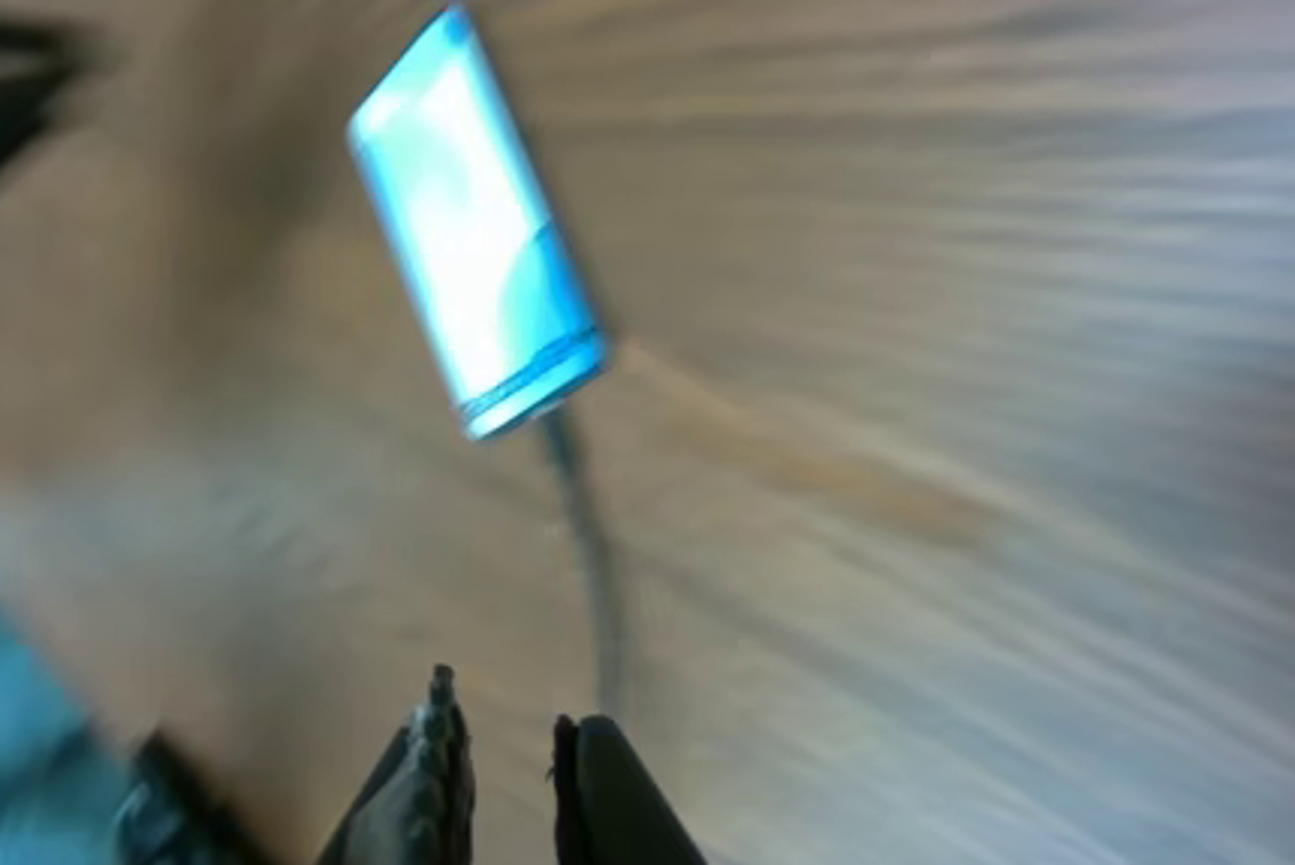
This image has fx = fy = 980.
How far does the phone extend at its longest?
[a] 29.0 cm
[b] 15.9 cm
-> [b] 15.9 cm
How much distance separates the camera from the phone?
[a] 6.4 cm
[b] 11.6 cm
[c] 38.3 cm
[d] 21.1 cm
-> [c] 38.3 cm
